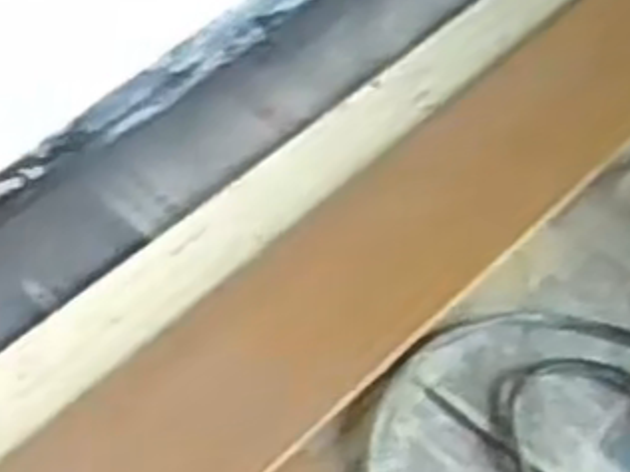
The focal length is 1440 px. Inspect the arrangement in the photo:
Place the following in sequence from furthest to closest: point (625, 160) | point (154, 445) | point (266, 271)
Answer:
point (625, 160)
point (266, 271)
point (154, 445)

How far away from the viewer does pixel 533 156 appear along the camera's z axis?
767mm

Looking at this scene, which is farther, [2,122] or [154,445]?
[2,122]

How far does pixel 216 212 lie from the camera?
0.716 meters

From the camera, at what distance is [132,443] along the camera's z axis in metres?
0.634

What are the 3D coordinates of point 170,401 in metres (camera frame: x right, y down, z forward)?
(-0.065, 0.075, 0.648)

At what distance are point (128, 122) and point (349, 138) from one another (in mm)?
117

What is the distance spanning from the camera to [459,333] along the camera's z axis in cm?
70.3

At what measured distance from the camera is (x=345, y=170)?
2.449 feet

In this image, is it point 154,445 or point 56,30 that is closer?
point 154,445

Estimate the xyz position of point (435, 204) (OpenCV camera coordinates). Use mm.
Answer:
(60, -16, 739)

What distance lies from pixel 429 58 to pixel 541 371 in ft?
0.649

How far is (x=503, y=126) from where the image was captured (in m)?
0.774

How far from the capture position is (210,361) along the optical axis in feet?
2.178

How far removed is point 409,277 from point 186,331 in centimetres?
11.5

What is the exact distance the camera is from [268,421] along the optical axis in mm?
652

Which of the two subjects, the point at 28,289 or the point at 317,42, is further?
the point at 317,42

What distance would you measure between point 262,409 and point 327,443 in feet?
0.109

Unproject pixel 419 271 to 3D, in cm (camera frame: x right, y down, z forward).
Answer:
(5.0, 1.8, 71.3)

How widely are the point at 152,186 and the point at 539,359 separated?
0.684 ft

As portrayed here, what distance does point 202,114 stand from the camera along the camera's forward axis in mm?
771

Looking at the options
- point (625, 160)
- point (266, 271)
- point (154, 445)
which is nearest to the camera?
point (154, 445)

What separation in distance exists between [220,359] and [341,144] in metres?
0.151
